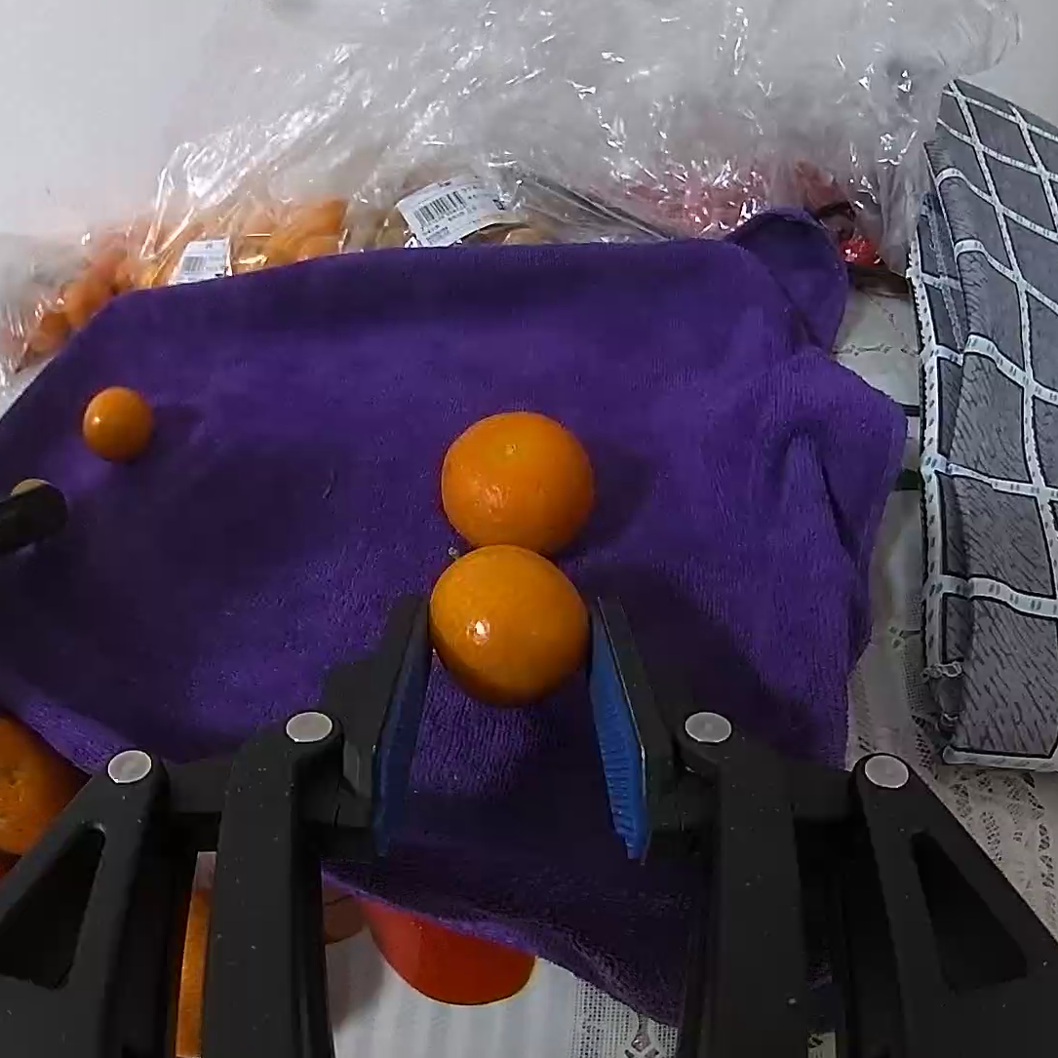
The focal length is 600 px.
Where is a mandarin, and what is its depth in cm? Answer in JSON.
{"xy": [509, 624], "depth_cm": 10.6}
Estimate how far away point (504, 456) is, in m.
0.149
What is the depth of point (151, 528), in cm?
19.2
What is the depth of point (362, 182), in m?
0.306
